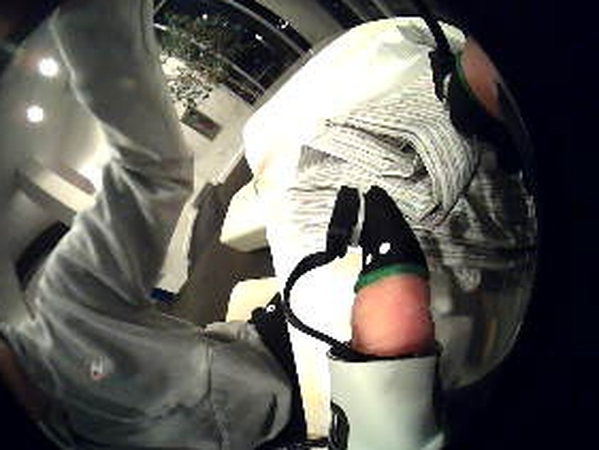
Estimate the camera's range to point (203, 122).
Approximately 227.6 centimeters.

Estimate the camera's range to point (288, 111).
Approximately 37.9 centimeters.

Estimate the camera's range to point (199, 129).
Approximately 231.5 centimeters.

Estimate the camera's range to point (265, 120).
Approximately 50.1 centimeters.

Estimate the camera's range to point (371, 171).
Approximately 10.3 centimeters.

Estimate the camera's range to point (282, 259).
Approximately 18.0 centimeters.

